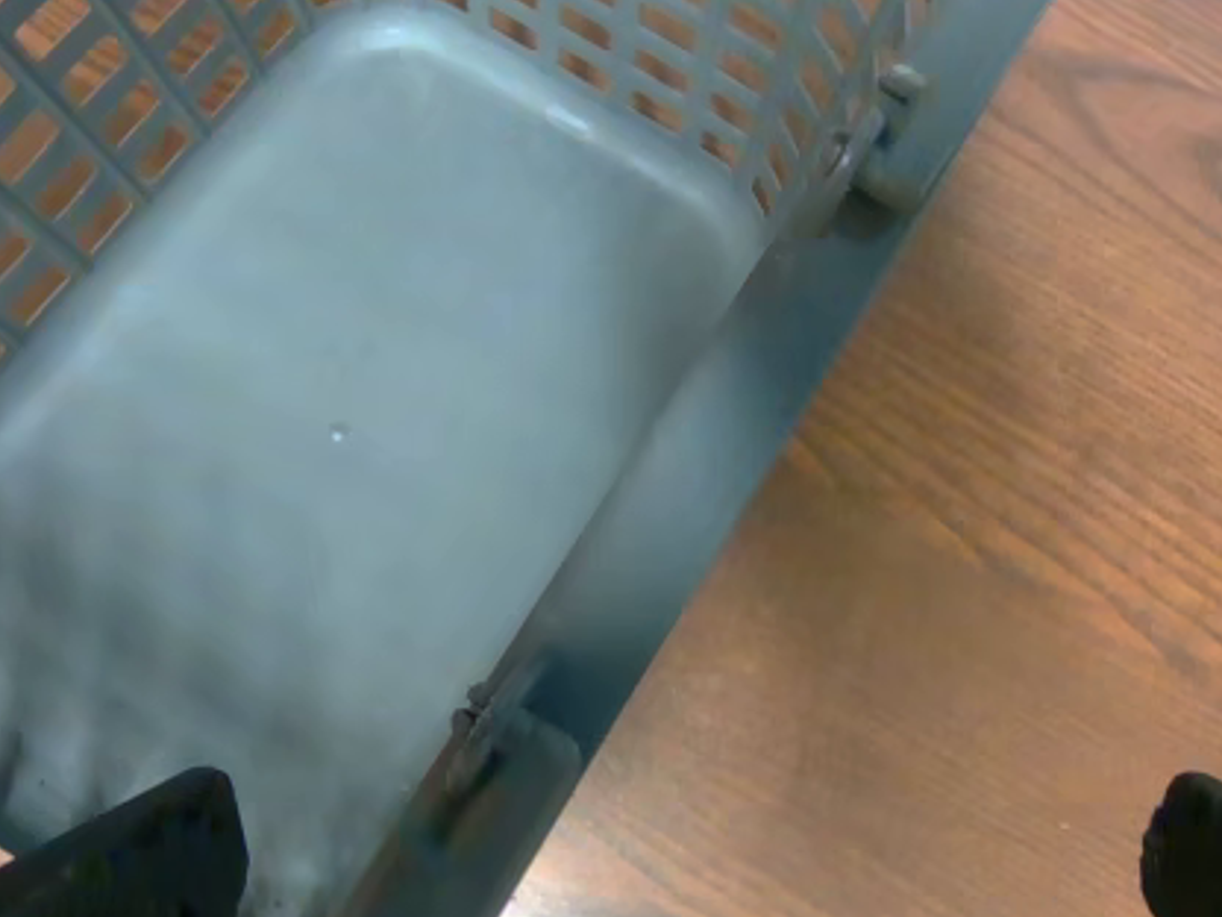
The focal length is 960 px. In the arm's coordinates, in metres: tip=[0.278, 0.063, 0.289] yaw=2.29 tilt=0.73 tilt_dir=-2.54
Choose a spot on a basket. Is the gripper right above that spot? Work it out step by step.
Basket: pixel (233, 530)
Where the gripper would land: (605, 770)
Offset right in the image ~ -0.157 m
Offset up in the image ~ 0.095 m
Image right, in the arm's axes = (cos(yaw), sin(yaw)) = (cos(2.29), sin(2.29)) = (-0.659, 0.752)
Image up, in the arm's axes = (-sin(yaw), cos(yaw)) = (-0.752, -0.659)
Move = offset right * image right + offset up * image up = -0.157 * (-0.659, 0.752) + 0.095 * (-0.752, -0.659) = (0.032, -0.181) m
New position = tip + move = (0.278, 0.063) + (0.032, -0.181) = (0.310, -0.118) m
Distance to move = sqrt(0.032**2 + (-0.181)**2) = 0.184 m
Lined up (within 0.02 m)? 0.184 >= 0.02, so no
